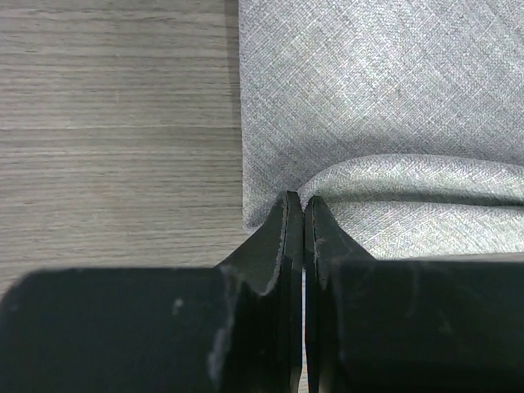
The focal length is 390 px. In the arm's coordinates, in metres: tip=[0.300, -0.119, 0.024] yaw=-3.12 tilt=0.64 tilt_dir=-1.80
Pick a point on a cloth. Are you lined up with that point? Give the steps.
Cloth: at (411, 42)
Spot straight below the gripper: (297, 192)
Error right in the image ≈ 0.043 m
Error up in the image ≈ 0.059 m
Image right, in the arm's axes = (cos(yaw), sin(yaw)) = (cos(-3.12), sin(-3.12)) = (-1.000, -0.022)
Image up, in the arm's axes = (-sin(yaw), cos(yaw)) = (0.022, -1.000)
Move = error right · image right + error up · image up = 0.043 · (-1.000, -0.022) + 0.059 · (0.022, -1.000) = (-0.042, -0.060) m
Goal = tip + move = (0.300, -0.119) + (-0.042, -0.060) = (0.258, -0.179) m
Distance to move = √((-0.042)² + (-0.060)²) = 0.073 m
Lined up (within 0.02 m)? 0.073 ≥ 0.02, so no
